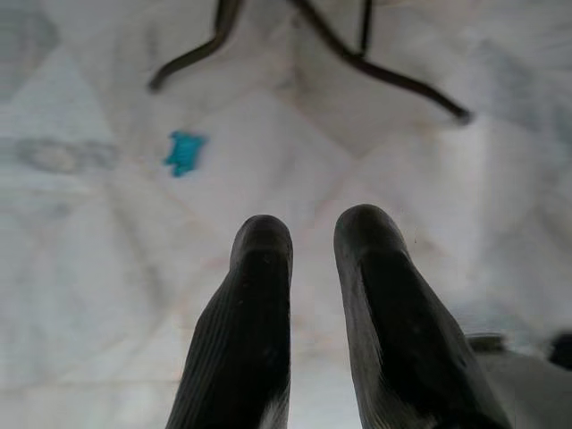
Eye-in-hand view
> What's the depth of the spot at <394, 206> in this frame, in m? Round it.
Roughly 0.62 metres
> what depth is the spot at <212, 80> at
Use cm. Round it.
Roughly 73 centimetres
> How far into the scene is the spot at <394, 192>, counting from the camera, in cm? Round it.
Roughly 62 centimetres
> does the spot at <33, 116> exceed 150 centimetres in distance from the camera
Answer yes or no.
No
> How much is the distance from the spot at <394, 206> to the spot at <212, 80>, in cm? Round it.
Roughly 43 centimetres
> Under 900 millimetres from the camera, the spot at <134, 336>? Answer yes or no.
Yes
